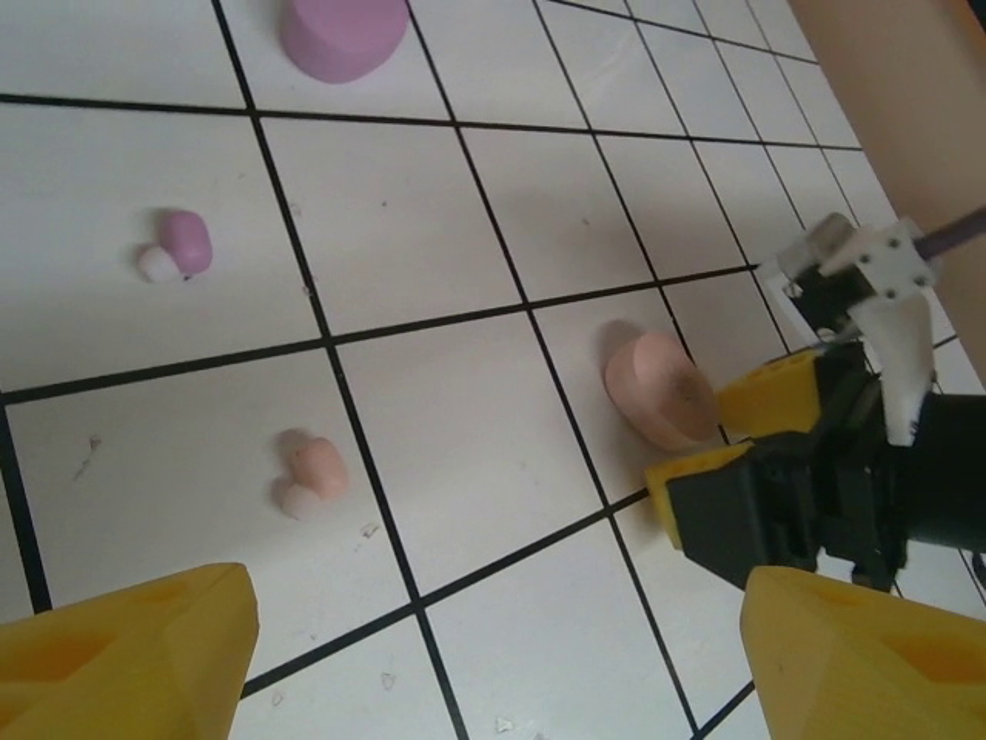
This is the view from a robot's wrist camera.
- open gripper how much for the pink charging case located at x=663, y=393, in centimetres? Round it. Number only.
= 6
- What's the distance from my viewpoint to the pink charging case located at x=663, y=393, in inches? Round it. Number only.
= 11
